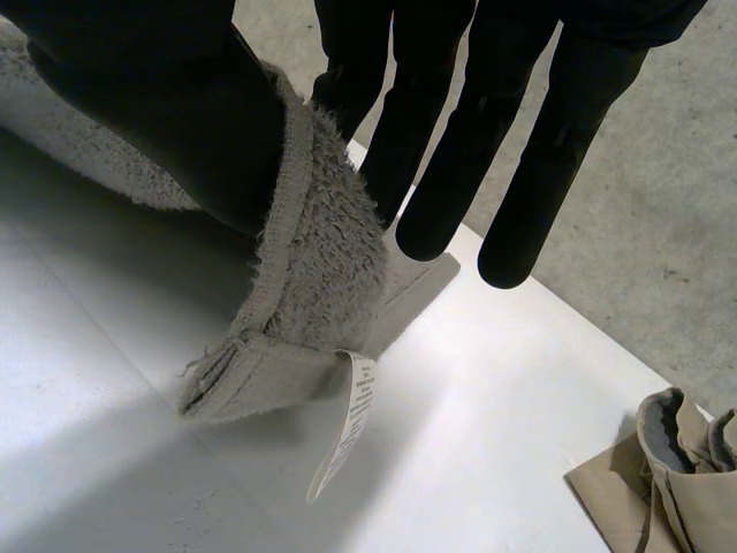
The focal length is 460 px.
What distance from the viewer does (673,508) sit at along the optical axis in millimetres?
216

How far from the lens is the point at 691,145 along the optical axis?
1.689 ft

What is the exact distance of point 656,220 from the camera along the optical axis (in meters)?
0.543

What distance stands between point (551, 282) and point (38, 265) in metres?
0.578

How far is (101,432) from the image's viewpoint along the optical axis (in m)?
0.138

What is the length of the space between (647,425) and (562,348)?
0.131 m

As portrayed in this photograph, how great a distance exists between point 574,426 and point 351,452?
200mm

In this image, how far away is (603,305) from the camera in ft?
1.922

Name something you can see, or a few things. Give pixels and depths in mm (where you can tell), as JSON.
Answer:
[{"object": "towel", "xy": [324, 265]}, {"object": "white label", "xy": [346, 426]}, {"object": "beige cloth", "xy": [668, 484], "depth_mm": 218}]

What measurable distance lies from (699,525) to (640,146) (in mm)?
462

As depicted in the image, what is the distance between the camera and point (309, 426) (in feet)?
0.592

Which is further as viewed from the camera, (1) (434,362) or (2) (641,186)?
(2) (641,186)

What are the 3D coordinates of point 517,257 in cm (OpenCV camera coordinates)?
(4.3, -0.4, 12.6)

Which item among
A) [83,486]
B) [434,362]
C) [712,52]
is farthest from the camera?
[712,52]

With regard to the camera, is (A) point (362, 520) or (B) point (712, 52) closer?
(A) point (362, 520)

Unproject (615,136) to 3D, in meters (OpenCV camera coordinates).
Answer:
(0.305, -0.166, 0.547)

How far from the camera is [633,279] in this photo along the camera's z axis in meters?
0.565

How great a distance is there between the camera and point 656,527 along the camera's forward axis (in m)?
0.220
